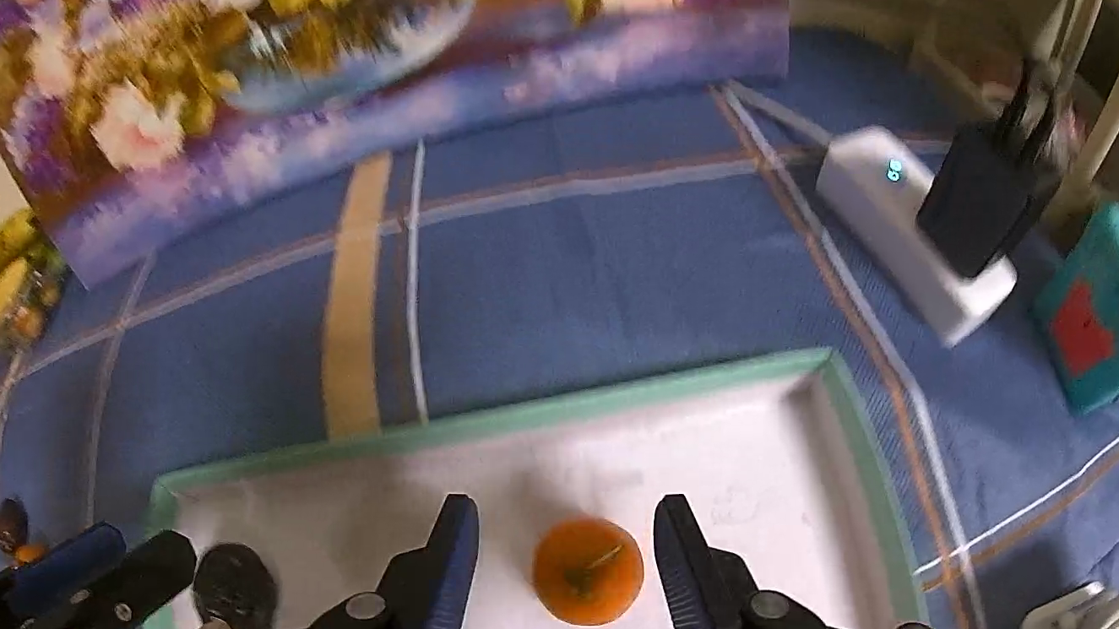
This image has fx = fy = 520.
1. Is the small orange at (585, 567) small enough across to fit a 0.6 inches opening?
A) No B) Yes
A
